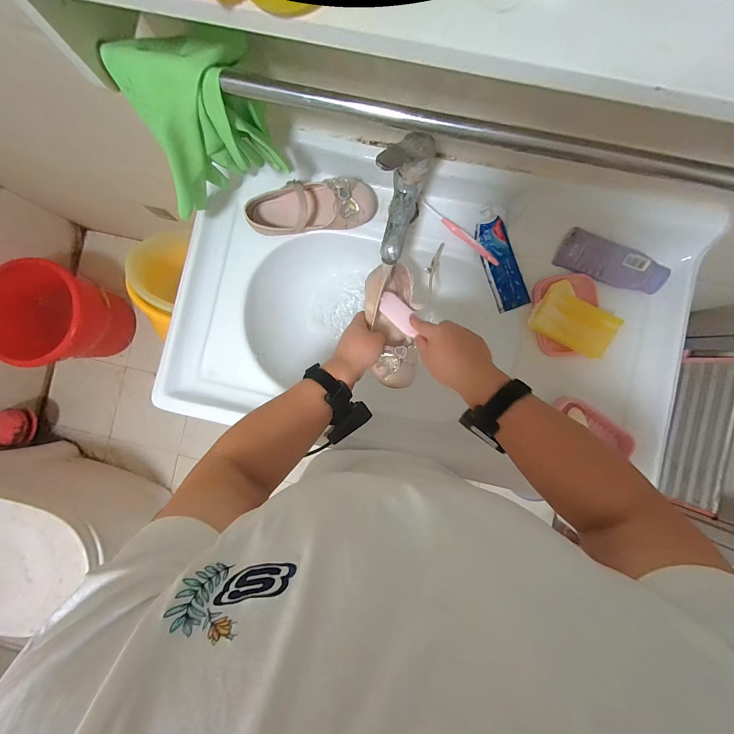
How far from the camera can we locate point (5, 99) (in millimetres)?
940

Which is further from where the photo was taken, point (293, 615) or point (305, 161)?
point (305, 161)

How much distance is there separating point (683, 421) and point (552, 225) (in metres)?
0.59

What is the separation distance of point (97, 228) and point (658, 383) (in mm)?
1878

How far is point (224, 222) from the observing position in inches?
20.87

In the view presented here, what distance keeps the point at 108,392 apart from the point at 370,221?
138.6 centimetres

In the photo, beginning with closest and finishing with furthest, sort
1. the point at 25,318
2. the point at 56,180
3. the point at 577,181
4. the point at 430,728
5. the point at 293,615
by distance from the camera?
the point at 430,728, the point at 293,615, the point at 577,181, the point at 25,318, the point at 56,180

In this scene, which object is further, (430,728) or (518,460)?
(518,460)

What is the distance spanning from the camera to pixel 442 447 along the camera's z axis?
538 mm

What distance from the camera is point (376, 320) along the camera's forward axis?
0.51 m

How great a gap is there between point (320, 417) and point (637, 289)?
0.54 meters

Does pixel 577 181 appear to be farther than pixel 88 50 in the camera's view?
Yes

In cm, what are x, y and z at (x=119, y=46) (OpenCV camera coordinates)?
(-23.4, -30.4, 30.0)

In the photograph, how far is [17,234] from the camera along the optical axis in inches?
41.91

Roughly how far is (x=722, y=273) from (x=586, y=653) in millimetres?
933

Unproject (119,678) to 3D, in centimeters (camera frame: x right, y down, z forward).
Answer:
(-10.7, 13.4, 13.6)

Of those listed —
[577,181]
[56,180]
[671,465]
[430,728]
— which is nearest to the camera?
[430,728]

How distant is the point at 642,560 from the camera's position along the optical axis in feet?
0.84

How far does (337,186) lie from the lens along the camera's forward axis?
0.48 meters

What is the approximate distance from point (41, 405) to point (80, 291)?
1.887ft

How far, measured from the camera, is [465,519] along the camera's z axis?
238mm

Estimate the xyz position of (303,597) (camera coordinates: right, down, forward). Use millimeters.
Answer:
(-35, 125, 172)

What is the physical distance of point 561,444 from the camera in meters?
0.31
